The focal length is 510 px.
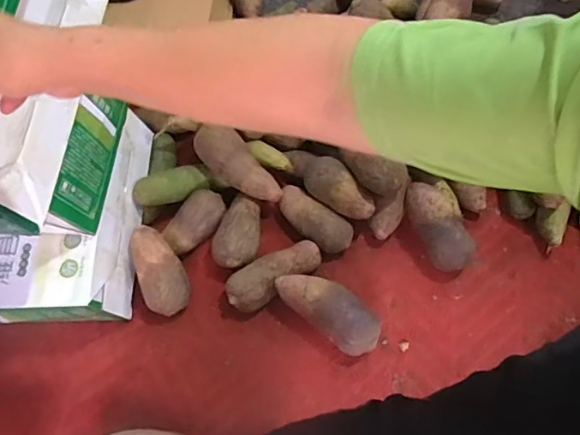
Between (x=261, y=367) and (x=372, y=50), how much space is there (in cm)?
62.6

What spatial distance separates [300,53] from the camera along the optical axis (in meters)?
0.318

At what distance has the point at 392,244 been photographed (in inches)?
34.51

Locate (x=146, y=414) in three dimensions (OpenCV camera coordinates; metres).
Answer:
(-0.219, 0.302, 0.788)

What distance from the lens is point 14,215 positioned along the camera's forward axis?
1.893ft

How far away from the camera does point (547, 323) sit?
2.606 ft

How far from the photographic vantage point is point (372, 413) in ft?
1.445

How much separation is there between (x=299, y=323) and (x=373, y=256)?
0.172 meters

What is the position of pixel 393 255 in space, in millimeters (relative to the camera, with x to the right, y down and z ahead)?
(180, 66, 871)

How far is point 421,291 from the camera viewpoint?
0.847 m

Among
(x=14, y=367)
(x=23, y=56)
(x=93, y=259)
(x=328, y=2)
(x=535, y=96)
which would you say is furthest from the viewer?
(x=328, y=2)

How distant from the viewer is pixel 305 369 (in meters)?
0.802

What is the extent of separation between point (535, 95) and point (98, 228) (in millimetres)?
674

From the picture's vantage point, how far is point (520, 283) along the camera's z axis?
0.820m

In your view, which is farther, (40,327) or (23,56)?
(40,327)

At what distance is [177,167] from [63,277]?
280 millimetres

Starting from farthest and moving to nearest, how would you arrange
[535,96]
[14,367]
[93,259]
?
[14,367] → [93,259] → [535,96]

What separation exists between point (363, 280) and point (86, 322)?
0.470 meters

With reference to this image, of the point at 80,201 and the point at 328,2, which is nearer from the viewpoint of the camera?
the point at 80,201

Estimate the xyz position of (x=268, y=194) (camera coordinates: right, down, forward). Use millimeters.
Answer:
(-37, -39, 884)

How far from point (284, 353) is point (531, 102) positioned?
2.146 ft

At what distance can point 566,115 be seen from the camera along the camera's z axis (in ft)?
0.712

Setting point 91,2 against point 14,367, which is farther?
point 14,367
